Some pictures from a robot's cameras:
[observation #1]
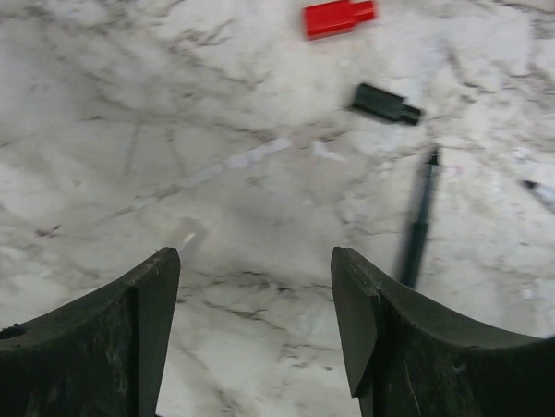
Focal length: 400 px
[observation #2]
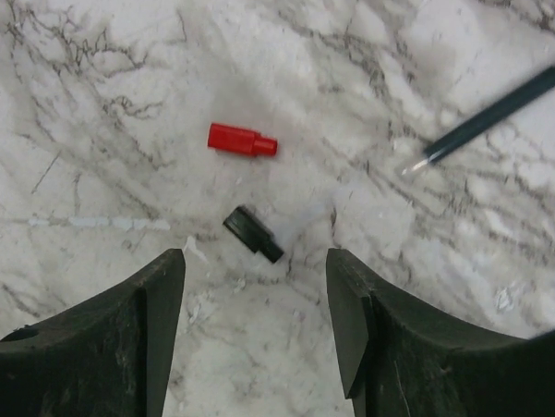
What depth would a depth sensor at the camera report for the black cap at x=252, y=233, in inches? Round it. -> approximately 8 inches
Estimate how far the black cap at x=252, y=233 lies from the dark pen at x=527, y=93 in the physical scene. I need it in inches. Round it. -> approximately 6 inches
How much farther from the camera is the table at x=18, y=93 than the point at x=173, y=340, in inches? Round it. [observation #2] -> approximately 4 inches
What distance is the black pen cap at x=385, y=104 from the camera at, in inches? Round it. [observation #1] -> approximately 7 inches
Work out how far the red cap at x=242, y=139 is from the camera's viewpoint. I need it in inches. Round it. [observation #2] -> approximately 8 inches
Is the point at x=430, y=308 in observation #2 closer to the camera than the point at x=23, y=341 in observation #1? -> no
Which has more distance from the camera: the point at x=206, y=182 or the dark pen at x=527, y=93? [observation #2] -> the point at x=206, y=182
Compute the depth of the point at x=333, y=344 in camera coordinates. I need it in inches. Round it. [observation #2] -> approximately 8 inches
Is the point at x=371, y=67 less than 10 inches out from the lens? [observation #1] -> yes
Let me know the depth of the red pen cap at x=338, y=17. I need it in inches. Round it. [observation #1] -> approximately 7 inches
